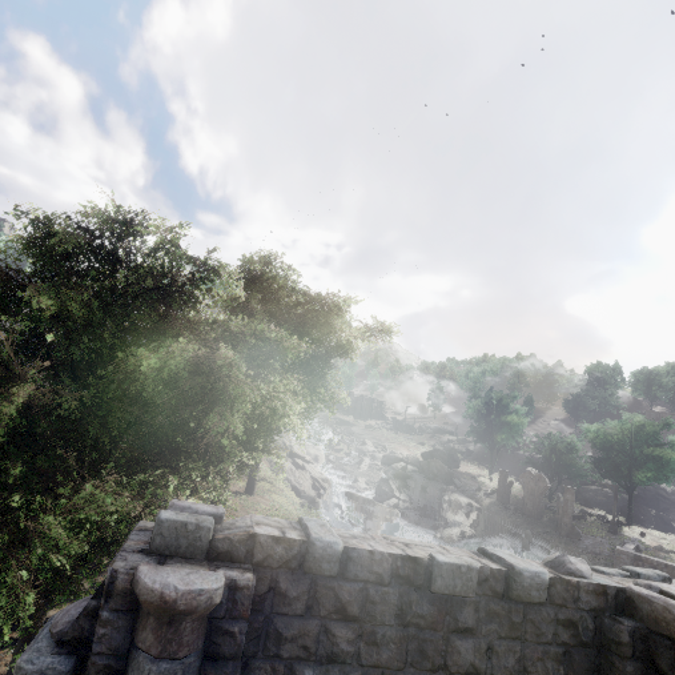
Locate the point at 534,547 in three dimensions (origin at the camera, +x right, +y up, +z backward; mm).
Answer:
(18437, -19863, -39014)

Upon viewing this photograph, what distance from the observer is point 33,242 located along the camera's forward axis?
28.5 feet

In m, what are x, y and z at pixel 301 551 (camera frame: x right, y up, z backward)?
(-0.38, -2.26, -4.37)

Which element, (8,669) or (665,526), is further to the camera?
(665,526)

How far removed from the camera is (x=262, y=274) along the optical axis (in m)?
21.6

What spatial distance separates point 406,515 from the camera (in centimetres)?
4690

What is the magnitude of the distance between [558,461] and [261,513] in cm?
4768

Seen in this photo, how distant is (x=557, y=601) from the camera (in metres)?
4.95

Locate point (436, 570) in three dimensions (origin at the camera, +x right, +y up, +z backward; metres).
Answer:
(1.09, -2.59, -4.60)

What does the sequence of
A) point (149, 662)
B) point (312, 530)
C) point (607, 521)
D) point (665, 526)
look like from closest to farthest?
point (149, 662) < point (312, 530) < point (607, 521) < point (665, 526)

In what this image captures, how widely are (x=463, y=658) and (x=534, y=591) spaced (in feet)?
3.58

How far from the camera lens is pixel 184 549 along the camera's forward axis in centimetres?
409

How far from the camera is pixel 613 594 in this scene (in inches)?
202

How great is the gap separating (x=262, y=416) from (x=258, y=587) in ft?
26.3

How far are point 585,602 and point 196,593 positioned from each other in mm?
4585

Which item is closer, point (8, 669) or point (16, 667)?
point (16, 667)

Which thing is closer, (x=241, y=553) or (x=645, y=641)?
(x=241, y=553)

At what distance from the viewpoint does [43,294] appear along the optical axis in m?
8.05

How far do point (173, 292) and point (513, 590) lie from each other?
7.26 meters

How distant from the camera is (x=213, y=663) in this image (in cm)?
378

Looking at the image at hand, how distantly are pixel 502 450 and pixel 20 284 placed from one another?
8027cm

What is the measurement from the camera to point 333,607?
437 centimetres

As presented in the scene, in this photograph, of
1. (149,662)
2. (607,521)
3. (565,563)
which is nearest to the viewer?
(149,662)
